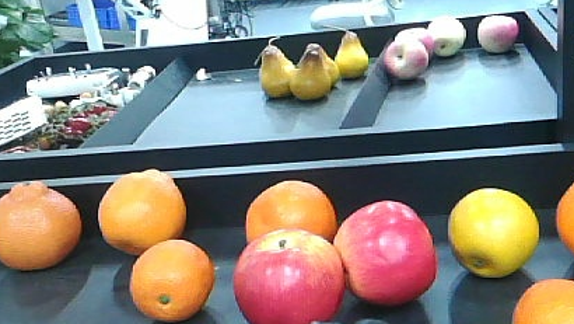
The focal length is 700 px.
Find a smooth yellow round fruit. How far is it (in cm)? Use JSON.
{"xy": [494, 232], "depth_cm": 63.2}
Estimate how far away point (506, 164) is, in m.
0.779
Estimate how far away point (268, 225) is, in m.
0.695
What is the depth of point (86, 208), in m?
0.843
